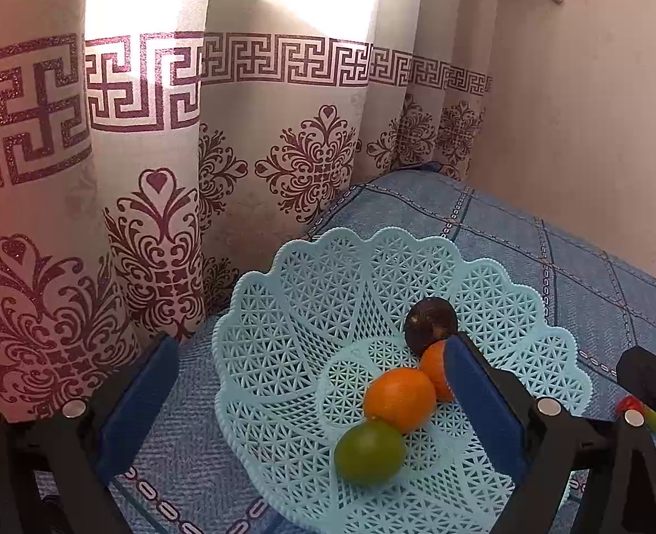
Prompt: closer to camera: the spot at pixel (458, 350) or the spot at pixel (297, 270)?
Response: the spot at pixel (458, 350)

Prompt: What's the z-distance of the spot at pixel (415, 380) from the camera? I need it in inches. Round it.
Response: 7 inches

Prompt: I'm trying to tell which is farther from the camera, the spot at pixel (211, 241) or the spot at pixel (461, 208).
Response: the spot at pixel (461, 208)

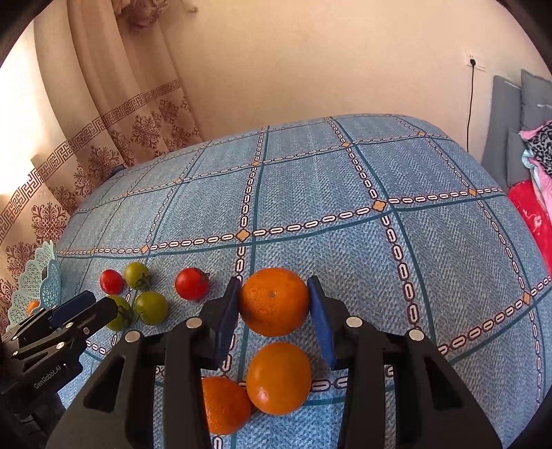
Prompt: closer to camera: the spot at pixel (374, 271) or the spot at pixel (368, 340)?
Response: the spot at pixel (368, 340)

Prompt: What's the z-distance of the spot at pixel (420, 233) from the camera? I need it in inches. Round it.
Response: 6 inches

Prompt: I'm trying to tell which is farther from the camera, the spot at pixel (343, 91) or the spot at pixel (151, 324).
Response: the spot at pixel (343, 91)

